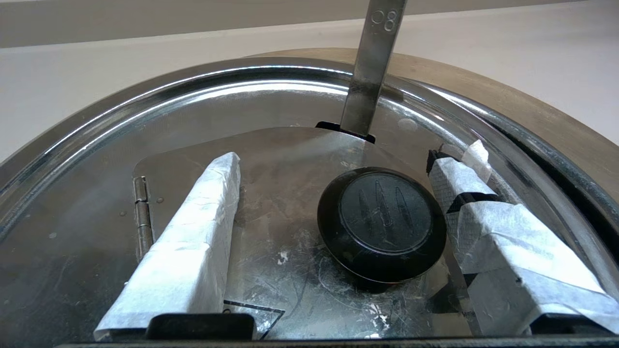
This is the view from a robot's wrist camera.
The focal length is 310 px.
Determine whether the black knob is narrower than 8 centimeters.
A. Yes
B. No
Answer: A
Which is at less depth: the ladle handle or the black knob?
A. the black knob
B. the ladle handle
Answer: A
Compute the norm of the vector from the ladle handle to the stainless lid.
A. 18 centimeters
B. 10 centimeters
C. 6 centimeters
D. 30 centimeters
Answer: C
